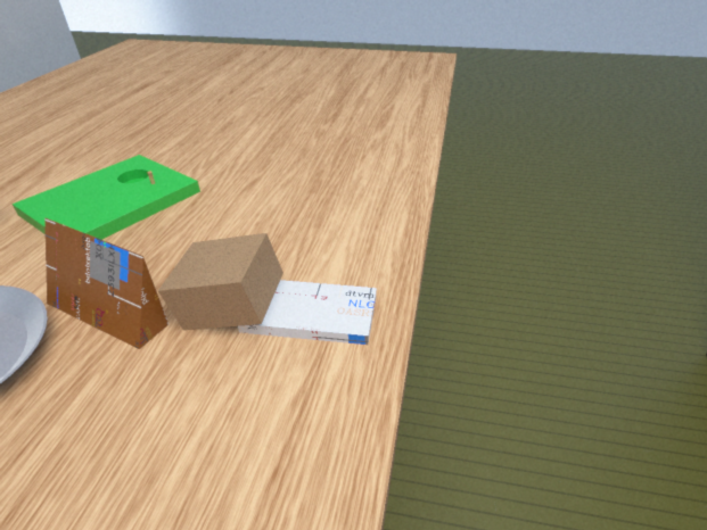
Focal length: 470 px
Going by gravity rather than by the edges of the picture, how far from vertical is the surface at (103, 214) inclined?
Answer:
Roughly 90 deg
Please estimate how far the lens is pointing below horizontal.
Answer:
Roughly 38 deg
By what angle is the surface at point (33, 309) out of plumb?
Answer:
Roughly 52 deg
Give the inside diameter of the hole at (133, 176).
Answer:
Roughly 0.037 m
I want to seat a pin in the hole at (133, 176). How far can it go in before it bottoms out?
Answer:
Roughly 0.012 m
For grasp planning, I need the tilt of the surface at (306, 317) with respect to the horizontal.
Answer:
Roughly 0 deg
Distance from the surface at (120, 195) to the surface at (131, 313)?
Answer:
Roughly 0.231 m
